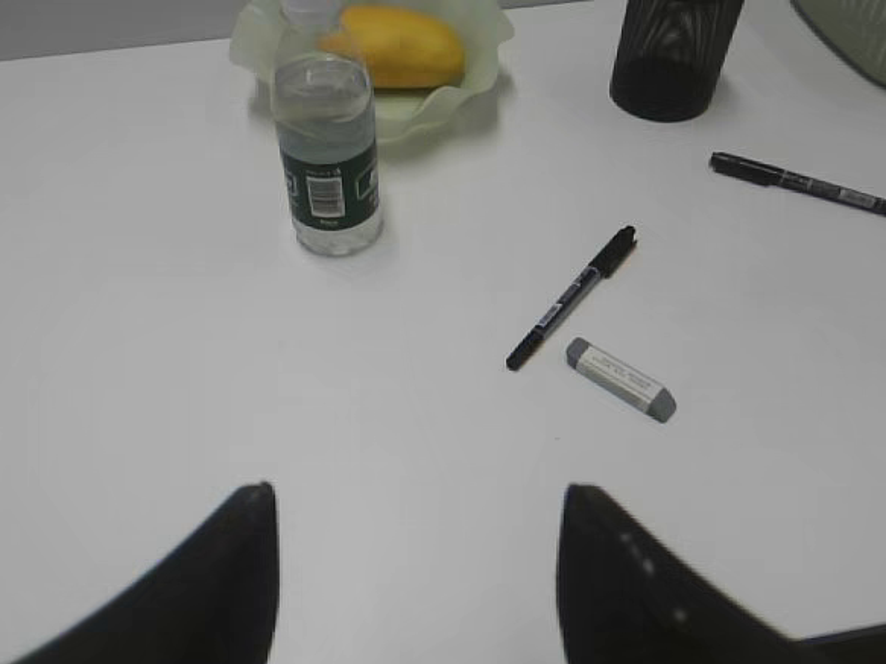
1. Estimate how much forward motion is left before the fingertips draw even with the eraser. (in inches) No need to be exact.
11
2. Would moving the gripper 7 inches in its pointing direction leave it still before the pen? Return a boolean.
True
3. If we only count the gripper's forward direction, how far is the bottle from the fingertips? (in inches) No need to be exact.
13
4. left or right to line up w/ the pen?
right
